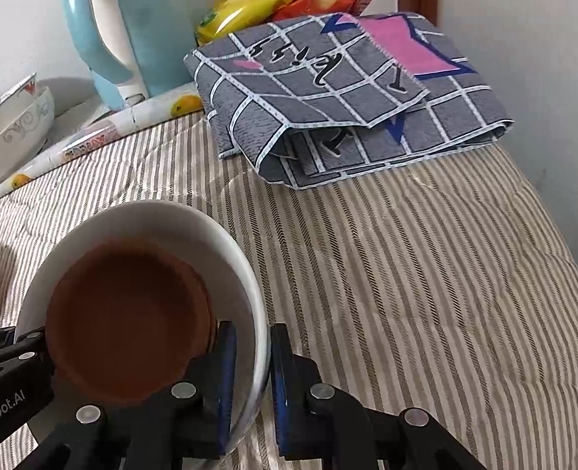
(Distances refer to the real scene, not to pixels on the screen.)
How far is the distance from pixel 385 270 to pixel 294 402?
0.423 feet

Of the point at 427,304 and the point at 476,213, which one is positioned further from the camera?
the point at 476,213

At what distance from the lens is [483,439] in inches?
4.71

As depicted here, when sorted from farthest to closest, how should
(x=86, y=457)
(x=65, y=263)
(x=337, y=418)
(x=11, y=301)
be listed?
1. (x=11, y=301)
2. (x=65, y=263)
3. (x=337, y=418)
4. (x=86, y=457)

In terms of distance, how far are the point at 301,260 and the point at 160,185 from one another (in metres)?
0.143

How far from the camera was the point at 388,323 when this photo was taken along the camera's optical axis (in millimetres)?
167

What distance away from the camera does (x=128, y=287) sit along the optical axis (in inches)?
4.78

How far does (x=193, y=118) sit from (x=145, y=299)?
0.779 feet

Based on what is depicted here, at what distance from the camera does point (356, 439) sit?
5.8cm

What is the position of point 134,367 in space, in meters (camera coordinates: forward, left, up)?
(0.109, 0.064, -0.056)

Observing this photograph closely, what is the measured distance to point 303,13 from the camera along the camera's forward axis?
28.4 centimetres

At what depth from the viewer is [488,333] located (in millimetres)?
155

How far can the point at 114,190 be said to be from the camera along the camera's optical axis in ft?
0.832

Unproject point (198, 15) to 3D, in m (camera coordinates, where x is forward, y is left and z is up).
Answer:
(0.349, 0.119, 0.321)

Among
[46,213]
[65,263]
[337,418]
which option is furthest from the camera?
[46,213]

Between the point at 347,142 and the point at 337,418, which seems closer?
the point at 337,418

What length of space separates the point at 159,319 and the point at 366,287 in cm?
12.0

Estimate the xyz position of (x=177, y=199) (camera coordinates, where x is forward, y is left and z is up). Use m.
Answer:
(0.235, 0.089, 0.030)

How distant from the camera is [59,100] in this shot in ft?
1.282

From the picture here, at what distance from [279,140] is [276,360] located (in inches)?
6.82

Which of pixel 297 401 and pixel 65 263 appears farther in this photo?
pixel 65 263

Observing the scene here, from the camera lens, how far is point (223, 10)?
307mm

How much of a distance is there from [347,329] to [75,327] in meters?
0.142
